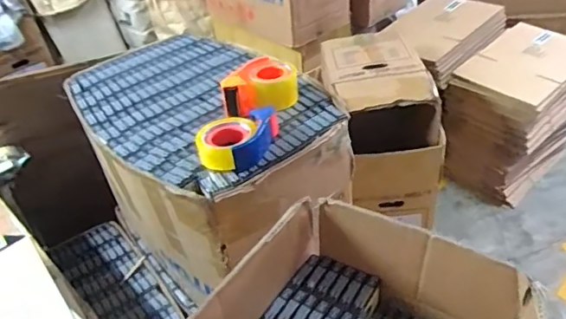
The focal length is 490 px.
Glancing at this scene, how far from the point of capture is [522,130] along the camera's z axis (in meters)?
1.919

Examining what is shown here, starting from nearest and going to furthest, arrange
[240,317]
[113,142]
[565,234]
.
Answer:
[240,317]
[113,142]
[565,234]

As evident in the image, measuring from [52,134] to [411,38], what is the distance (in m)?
1.667

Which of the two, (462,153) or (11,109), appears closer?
(11,109)

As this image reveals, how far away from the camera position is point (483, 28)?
87.26 inches

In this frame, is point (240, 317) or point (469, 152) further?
point (469, 152)

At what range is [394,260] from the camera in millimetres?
710

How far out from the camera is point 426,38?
7.504 feet

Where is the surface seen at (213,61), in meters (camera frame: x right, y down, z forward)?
(-0.167, -0.234, 1.183)

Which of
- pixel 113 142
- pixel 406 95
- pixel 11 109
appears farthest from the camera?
pixel 406 95

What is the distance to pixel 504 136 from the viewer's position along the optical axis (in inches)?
77.16

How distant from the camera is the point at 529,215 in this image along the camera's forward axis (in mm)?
2102

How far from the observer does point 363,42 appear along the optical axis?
1.881m

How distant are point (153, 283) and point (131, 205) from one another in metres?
0.340

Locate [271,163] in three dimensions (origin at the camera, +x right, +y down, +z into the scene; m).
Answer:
(-0.020, 0.007, 0.837)

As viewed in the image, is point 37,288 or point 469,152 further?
point 469,152

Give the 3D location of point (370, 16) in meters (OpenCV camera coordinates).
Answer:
(0.406, -0.658, 2.272)

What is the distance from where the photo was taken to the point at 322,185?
94.4cm

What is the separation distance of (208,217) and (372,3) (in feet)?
5.737

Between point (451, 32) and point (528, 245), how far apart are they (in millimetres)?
999

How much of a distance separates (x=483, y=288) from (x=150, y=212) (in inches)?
25.06

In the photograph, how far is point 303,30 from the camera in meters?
1.965

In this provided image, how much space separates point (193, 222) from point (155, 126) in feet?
0.815
